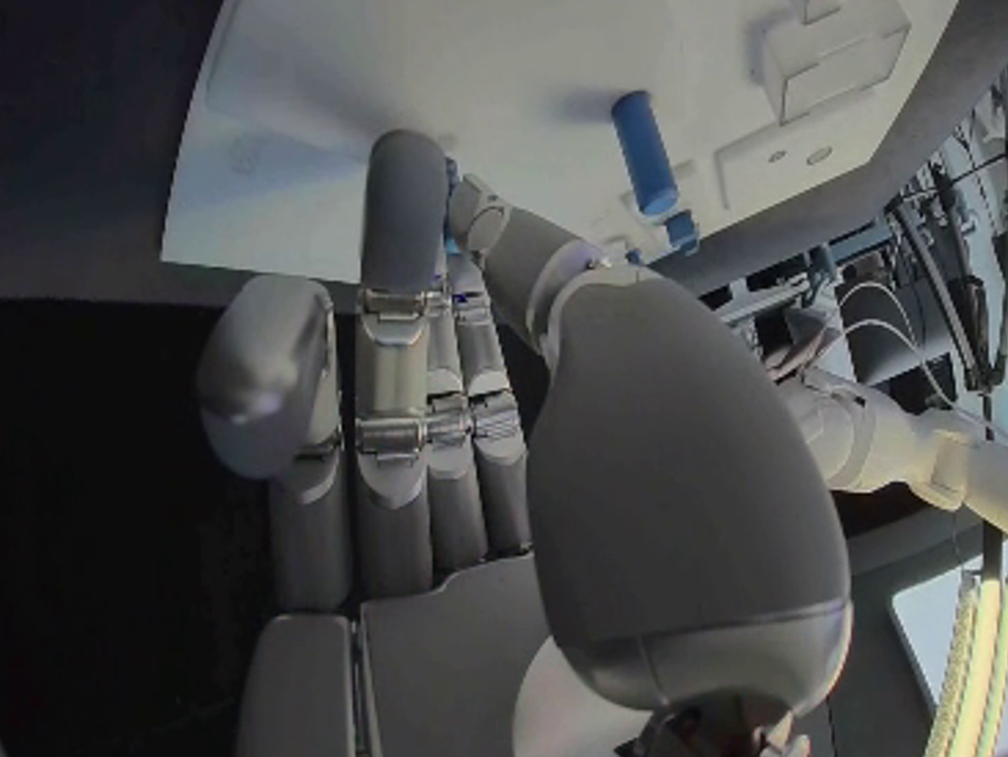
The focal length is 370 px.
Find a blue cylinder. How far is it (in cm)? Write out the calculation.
Position in the image: (634, 119)
Opposite edges: (627, 98), (663, 213)
Size in pixels = √((663 - 627)² + (213 - 98)²) = 121 px
Real size ≈ 4.1 cm
Depth = focal length · real size / size in pixels = 370 · 4.1 / 121 = 12.5 cm
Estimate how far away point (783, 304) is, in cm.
166.2
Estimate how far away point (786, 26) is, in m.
0.114
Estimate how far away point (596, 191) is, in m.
0.214
